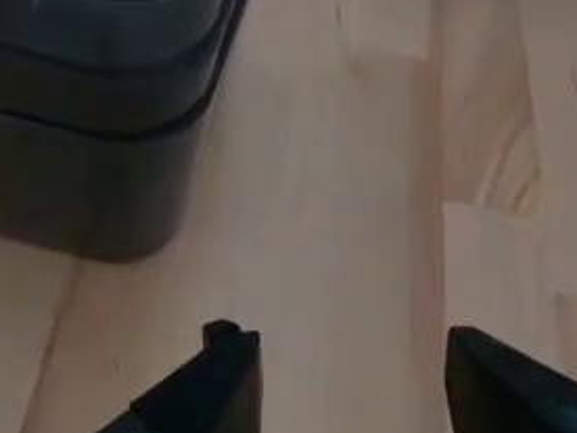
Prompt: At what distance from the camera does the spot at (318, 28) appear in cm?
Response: ~32.5cm

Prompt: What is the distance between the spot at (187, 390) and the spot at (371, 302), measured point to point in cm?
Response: ~18.0cm

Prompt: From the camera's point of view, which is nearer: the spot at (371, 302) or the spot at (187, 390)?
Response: the spot at (187, 390)

